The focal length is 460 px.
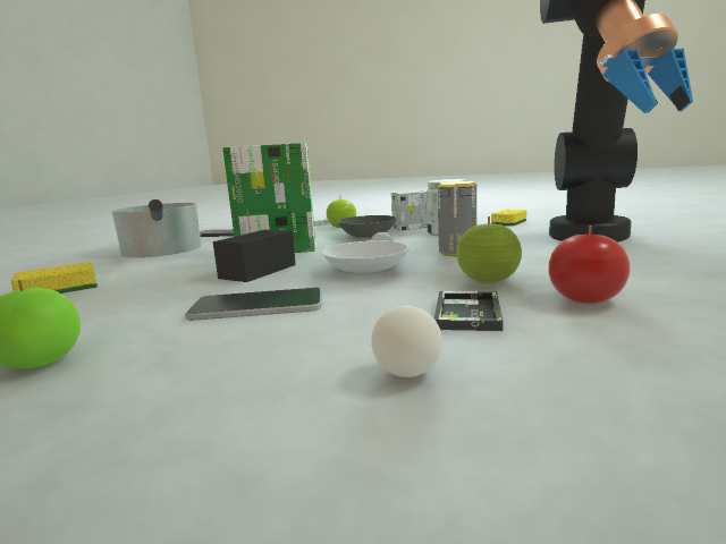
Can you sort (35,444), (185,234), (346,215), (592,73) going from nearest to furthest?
(35,444) < (592,73) < (185,234) < (346,215)

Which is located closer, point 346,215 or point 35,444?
point 35,444

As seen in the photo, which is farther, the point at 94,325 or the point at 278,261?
the point at 278,261

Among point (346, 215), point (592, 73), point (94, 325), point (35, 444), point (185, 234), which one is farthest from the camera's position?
point (346, 215)

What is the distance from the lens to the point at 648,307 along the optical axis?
1.610 feet

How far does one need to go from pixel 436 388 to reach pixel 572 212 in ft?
2.10

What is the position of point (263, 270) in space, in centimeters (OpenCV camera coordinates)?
(-15.6, -0.3, 72.5)

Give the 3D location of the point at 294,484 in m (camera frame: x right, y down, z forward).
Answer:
(-0.038, 0.118, 0.255)

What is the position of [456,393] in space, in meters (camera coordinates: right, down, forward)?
(0.069, 0.090, 0.340)

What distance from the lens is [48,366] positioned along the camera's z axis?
0.43 meters

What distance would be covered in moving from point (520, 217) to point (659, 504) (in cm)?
91.1

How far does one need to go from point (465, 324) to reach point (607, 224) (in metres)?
0.50

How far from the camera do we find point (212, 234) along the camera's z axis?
116.7cm

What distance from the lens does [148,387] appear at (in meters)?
0.38

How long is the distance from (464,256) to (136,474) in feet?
1.46

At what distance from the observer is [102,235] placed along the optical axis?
4.352 ft

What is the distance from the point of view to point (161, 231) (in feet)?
3.09

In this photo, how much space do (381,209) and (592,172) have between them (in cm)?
81.7

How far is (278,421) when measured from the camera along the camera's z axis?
0.32 metres

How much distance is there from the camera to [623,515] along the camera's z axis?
0.724 ft

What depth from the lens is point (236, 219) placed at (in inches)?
34.45

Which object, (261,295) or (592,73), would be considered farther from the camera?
(592,73)

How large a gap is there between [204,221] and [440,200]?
975 millimetres
